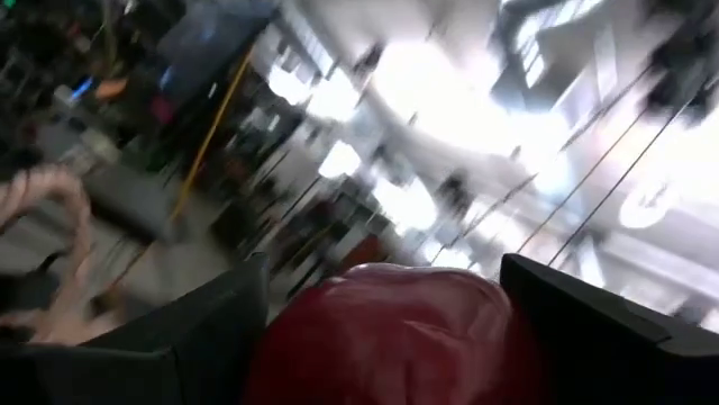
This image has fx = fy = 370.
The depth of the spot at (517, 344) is 3 inches.
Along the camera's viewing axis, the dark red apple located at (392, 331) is 3 inches out.
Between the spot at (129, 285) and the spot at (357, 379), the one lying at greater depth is the spot at (129, 285).
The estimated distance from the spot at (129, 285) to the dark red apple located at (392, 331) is 119 inches.
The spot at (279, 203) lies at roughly 197 inches from the camera.
